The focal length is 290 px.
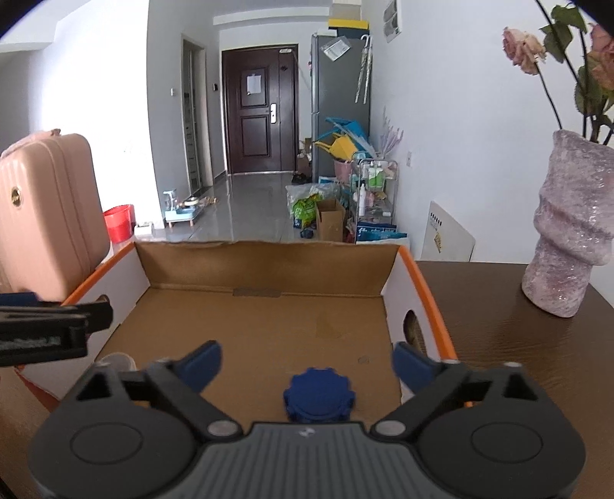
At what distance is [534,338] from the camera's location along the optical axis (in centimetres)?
25.9

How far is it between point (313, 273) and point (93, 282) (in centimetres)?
24.6

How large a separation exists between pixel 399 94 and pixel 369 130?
951mm

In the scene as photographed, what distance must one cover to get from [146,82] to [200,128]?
4.971 ft

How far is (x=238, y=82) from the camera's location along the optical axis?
3.550 meters

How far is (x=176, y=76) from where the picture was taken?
226.6cm

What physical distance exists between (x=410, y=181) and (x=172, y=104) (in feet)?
8.258

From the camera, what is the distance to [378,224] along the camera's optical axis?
1792mm

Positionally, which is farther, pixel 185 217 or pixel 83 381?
pixel 185 217

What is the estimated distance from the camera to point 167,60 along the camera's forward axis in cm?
197.5

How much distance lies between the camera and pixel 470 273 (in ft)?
1.252

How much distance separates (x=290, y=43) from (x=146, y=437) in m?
4.736

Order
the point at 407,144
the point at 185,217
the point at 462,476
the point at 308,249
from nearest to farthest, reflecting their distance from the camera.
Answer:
the point at 462,476 < the point at 308,249 < the point at 407,144 < the point at 185,217

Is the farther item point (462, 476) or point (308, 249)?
point (308, 249)

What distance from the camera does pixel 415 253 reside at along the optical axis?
4.766 feet

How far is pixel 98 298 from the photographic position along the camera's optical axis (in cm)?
24.7

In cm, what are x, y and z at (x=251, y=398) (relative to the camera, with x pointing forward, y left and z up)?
(22.0, 4.7, -10.0)

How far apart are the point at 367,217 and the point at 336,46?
1.766 m

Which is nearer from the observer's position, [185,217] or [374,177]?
[374,177]

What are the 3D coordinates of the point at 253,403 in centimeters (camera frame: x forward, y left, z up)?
(21.6, 4.5, -10.3)

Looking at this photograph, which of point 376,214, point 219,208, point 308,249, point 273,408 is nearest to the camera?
point 273,408

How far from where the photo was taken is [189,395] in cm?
6.7

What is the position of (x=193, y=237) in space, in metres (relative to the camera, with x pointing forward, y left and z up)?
(2.384, 1.021, 0.358)
